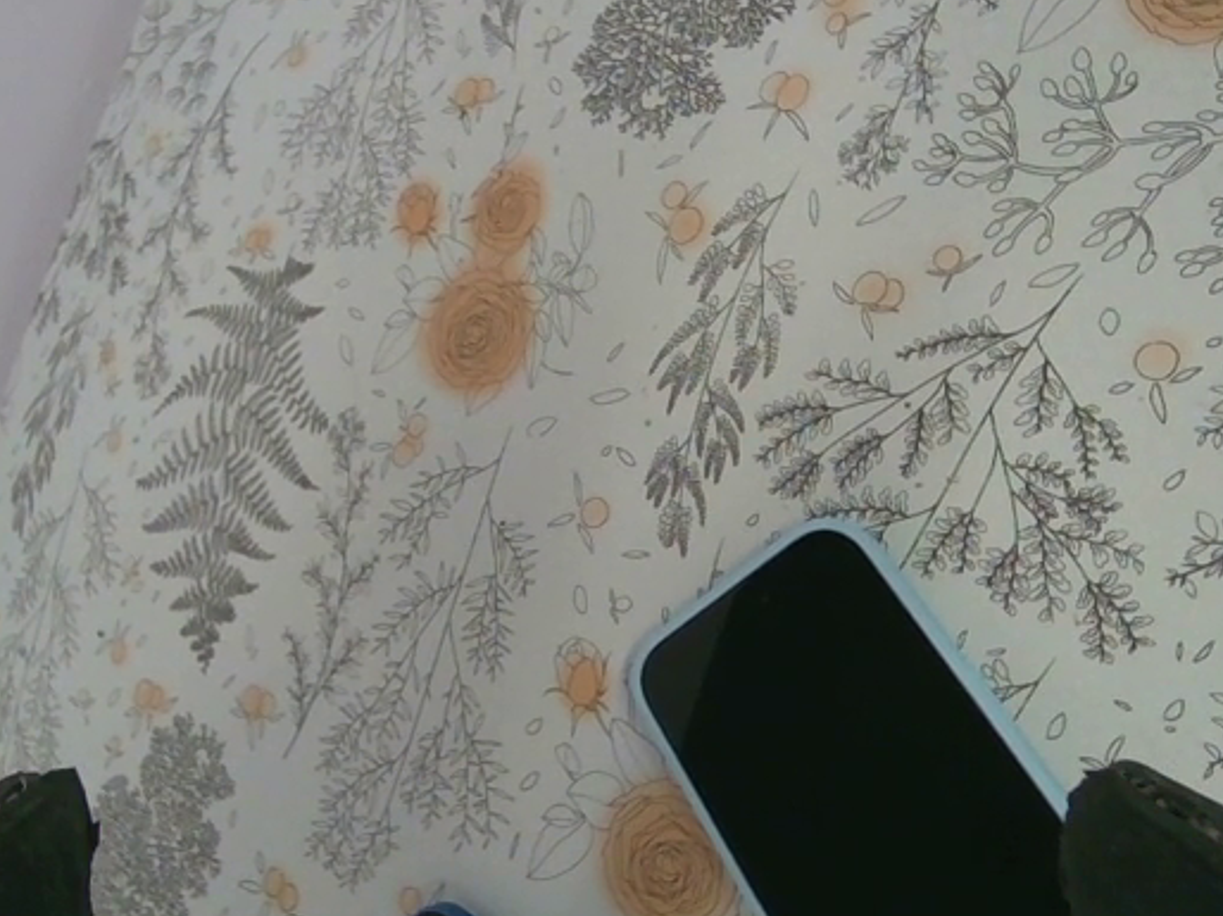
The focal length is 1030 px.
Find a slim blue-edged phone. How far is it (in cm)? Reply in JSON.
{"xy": [867, 783], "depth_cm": 23.8}
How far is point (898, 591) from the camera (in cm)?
24.2
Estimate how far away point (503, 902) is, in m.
0.295
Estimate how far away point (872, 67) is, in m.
0.283
